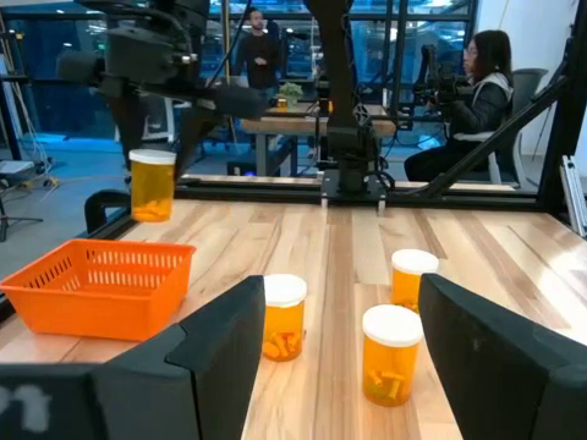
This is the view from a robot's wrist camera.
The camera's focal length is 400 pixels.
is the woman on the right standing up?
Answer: no, she's sitting in a chair
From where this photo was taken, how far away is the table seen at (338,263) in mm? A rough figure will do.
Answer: ~526 mm
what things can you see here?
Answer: there's an orange basket, some orange pill bottles with white lids, a wooden table, robot arms and two people in the background.
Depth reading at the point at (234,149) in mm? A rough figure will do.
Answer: ~3621 mm
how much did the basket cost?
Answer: can't tell that from a photo
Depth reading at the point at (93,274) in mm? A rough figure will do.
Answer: ~462 mm
